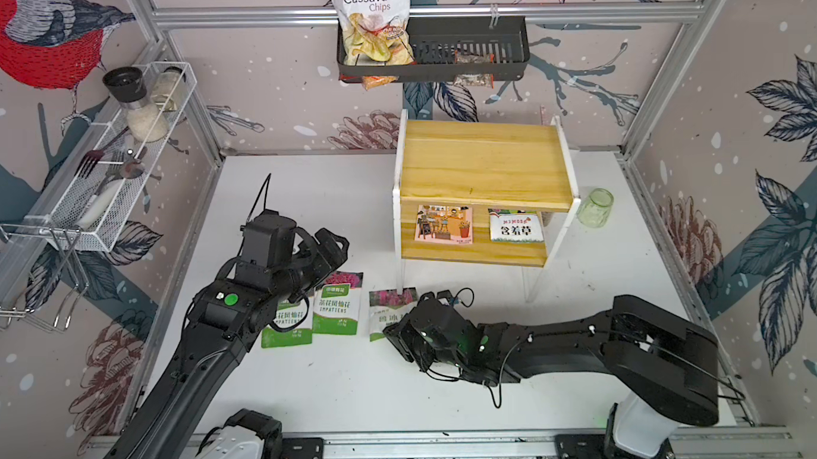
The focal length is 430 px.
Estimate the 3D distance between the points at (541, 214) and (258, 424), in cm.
63.7
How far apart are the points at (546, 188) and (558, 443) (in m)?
0.453
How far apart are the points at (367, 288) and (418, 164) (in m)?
0.353
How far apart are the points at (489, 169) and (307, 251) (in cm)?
33.6
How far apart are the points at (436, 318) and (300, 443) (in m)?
0.361
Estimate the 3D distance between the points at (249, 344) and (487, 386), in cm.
34.0
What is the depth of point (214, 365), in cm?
46.6
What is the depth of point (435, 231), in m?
0.863
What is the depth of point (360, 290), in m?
0.957
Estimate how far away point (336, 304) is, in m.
0.935
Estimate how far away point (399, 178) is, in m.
0.699
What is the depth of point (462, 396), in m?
0.832
